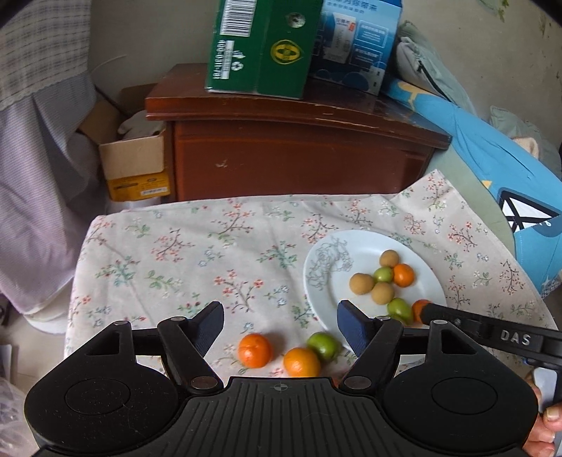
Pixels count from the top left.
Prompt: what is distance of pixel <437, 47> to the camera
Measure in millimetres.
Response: About 605 millimetres.

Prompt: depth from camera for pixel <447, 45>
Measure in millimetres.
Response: Pixel <447, 45> sits about 604 millimetres away.

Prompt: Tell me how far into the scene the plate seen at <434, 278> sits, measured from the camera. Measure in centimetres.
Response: 33.8 centimetres from the camera.

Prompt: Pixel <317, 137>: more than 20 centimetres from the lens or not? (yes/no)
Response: Yes.

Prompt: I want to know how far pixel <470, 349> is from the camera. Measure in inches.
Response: Depth: 2.5 inches.

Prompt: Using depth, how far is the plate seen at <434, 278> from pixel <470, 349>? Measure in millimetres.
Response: Around 319 millimetres.

